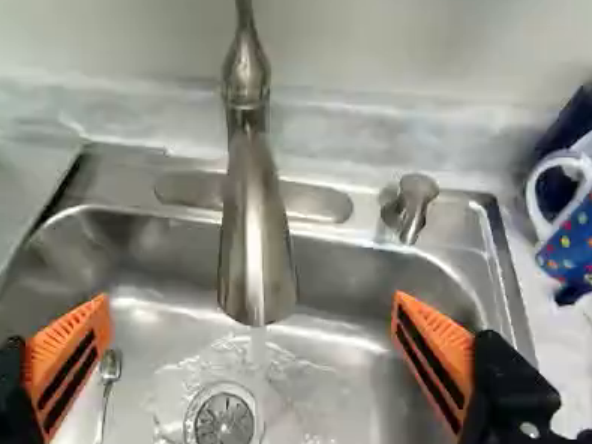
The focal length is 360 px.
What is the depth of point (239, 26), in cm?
29.3
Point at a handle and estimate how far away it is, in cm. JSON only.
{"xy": [576, 161], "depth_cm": 31.7}
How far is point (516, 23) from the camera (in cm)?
33.6
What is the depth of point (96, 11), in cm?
40.3
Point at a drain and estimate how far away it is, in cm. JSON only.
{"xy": [224, 434], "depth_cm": 49.7}
